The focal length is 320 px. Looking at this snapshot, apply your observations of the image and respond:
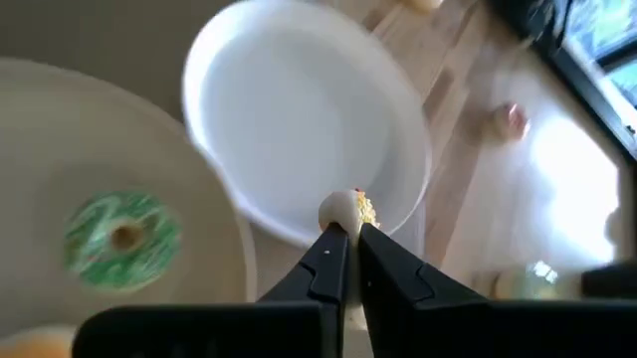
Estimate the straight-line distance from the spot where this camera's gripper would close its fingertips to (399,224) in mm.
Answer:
132

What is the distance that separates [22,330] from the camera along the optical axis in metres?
0.14

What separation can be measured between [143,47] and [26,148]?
0.297ft

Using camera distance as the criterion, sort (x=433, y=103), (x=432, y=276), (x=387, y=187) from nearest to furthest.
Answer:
(x=432, y=276), (x=387, y=187), (x=433, y=103)

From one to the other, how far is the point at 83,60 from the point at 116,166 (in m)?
0.07

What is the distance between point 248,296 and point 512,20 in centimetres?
54.9

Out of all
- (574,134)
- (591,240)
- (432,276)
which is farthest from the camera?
(574,134)

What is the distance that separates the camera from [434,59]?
36.5cm

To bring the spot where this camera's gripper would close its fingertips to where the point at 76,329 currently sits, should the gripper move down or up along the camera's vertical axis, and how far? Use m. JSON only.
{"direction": "down", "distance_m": 0.047}

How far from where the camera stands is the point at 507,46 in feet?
1.55

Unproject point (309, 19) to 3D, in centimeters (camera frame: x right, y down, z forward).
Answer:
(-1.3, -13.1, 26.2)

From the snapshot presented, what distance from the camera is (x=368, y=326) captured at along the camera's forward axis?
0.09 meters

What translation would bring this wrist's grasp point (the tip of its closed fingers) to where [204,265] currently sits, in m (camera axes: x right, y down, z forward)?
(-0.074, 0.027, 0.060)

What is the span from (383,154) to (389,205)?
0.05 meters

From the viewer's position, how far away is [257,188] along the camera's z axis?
0.21m

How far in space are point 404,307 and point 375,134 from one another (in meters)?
0.23

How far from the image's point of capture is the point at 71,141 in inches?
6.40

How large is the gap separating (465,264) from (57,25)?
0.34 m

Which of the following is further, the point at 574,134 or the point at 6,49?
the point at 574,134

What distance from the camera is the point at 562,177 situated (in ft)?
1.41

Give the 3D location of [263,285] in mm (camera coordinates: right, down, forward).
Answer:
(-38, 65, 196)

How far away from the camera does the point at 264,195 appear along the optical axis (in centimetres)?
20.9

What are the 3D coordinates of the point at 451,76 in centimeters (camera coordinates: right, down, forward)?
(14.6, -12.0, 37.2)

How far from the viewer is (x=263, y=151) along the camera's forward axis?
220mm

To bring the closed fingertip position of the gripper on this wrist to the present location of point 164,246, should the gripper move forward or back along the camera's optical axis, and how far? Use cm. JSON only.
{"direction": "forward", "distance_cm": 4.8}

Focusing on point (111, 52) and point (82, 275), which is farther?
point (111, 52)

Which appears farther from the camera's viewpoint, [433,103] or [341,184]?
[433,103]
